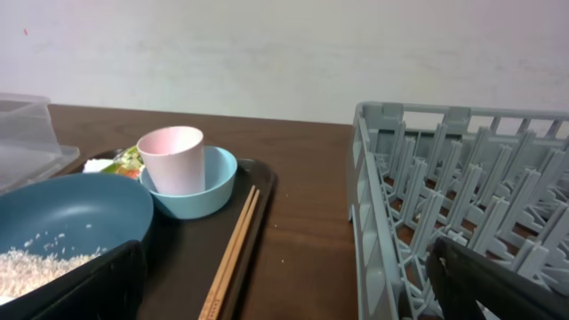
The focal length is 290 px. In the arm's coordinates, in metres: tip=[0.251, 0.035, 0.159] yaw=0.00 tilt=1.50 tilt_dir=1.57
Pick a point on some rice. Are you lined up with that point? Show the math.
Rice: at (28, 270)
Spot straight below the gripper: below the picture
Gap right in the picture: about -0.254 m
Gap up in the picture: about 0.128 m
Picture right, in the arm's axes = (cos(yaw), sin(yaw)) = (cos(0.00), sin(0.00)) = (1.000, 0.000)
Picture up, in the arm's axes = (-sin(yaw), cos(yaw)) = (0.000, 1.000)
Move = gap right * picture right + gap up * picture up = -0.254 * (1.000, 0.000) + 0.128 * (0.000, 1.000) = (-0.254, 0.128) m
New position = tip + move = (0.251, 0.035) + (-0.254, 0.128) = (-0.003, 0.163) m
Length of the move = sqrt((-0.254)^2 + 0.128^2) = 0.284 m
Lined up (within 0.02 m)? 0.284 >= 0.02, so no
